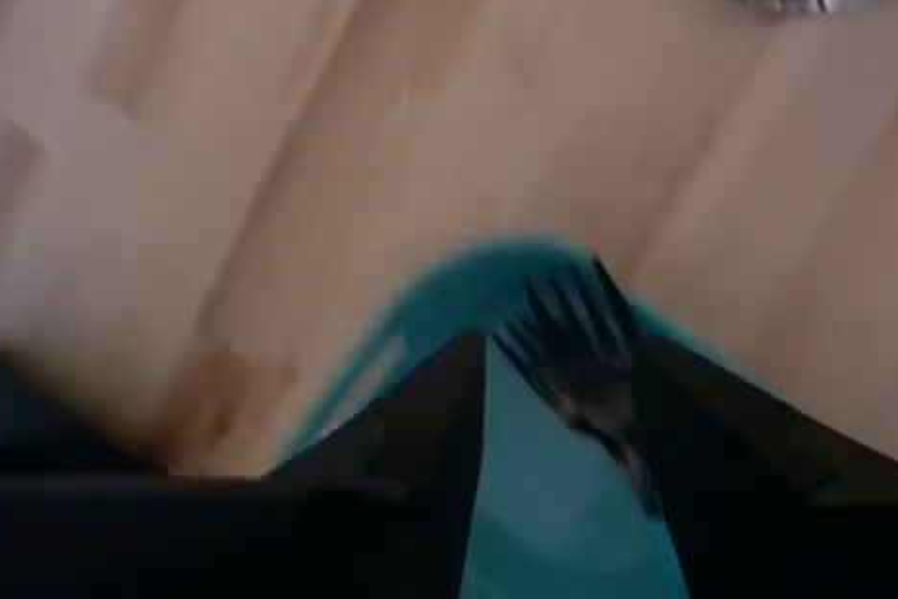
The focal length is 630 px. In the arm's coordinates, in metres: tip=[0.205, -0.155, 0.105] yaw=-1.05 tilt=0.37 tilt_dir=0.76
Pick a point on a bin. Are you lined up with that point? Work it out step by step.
Bin: at (528, 482)
Where the gripper would land: (571, 311)
Gap right in the image ≈ -0.017 m
Gap up in the image ≈ -0.063 m
Image right, in the arm's axes = (cos(yaw), sin(yaw)) = (cos(-1.05), sin(-1.05)) = (0.498, -0.867)
Image up, in the arm's axes = (-sin(yaw), cos(yaw)) = (0.867, 0.498)
Move = gap right · image right + gap up · image up = -0.017 · (0.498, -0.867) + (-0.063) · (0.867, 0.498) = (-0.063, -0.017) m
Goal = tip + move = (0.205, -0.155) + (-0.063, -0.017) = (0.142, -0.172) m
Length of the move = √((-0.063)² + (-0.017)²) = 0.065 m
Lined up (within 0.02 m)? 0.065 ≥ 0.02, so no
